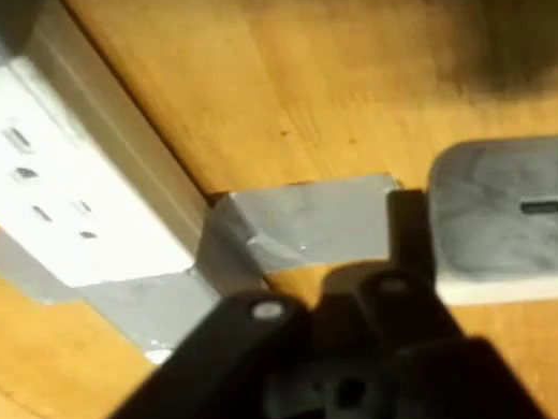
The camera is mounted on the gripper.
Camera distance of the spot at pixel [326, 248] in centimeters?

29 cm.

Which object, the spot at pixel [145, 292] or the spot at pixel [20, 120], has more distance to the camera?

The spot at pixel [145, 292].

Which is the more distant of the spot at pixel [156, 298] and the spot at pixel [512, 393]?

The spot at pixel [156, 298].

